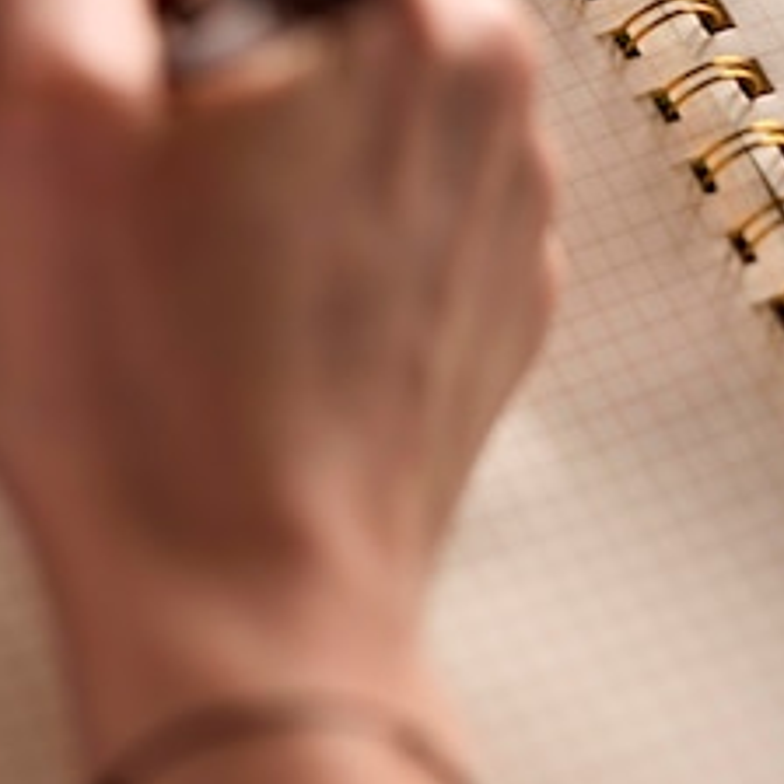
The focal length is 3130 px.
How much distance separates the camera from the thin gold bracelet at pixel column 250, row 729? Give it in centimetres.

I'd estimate 44.5 cm.

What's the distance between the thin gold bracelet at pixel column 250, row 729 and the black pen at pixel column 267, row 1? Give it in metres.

Estimated: 0.107 m.

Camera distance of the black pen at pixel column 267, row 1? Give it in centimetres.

46.3 cm.

